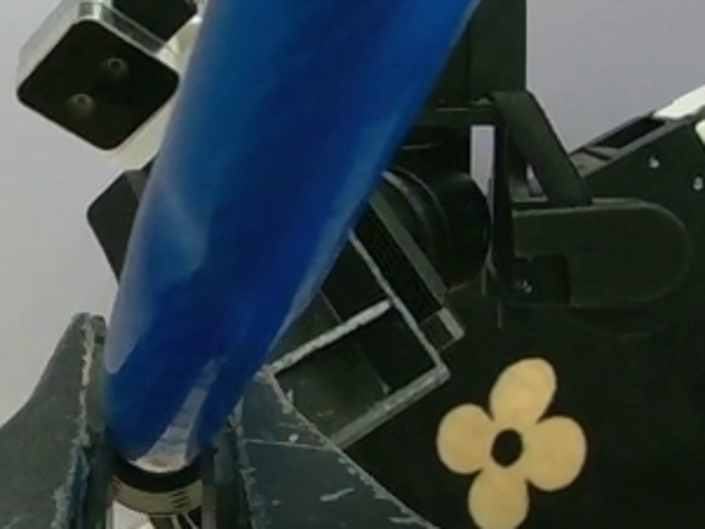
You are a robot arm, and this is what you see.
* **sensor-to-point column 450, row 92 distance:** 35 centimeters
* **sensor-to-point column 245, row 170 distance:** 7 centimeters
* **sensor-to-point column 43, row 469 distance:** 9 centimeters
